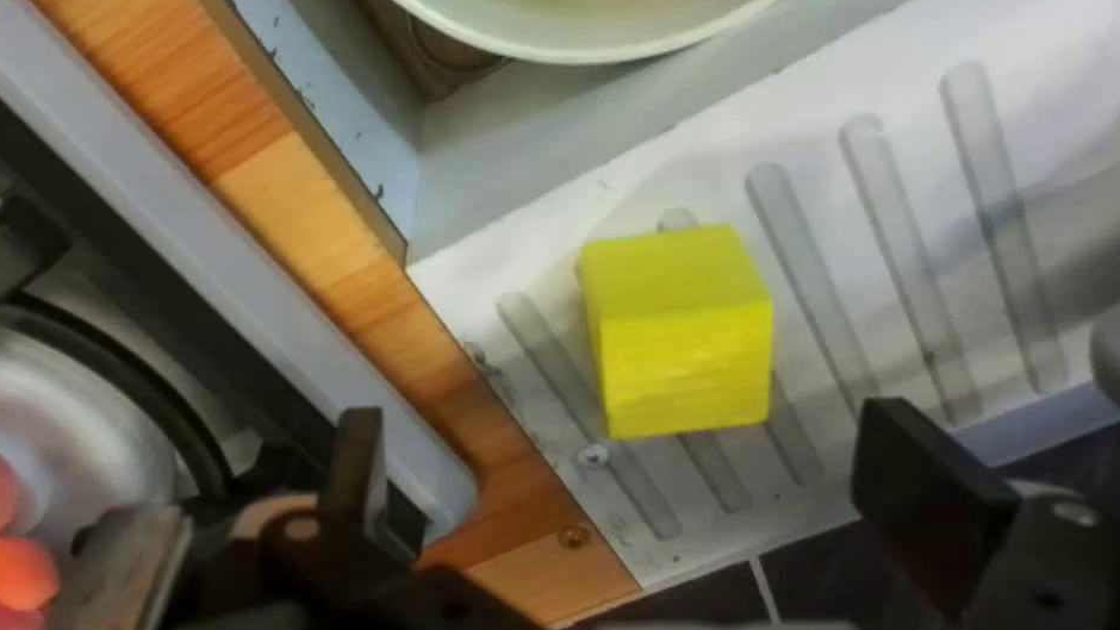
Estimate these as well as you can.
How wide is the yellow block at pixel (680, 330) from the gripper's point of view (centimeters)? 3.1 centimeters
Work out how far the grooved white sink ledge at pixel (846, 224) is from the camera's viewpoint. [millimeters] 170 millimeters
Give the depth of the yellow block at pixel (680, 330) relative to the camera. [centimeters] 14.9 centimeters
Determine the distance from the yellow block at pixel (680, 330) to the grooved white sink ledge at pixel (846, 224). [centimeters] 4.7 centimeters
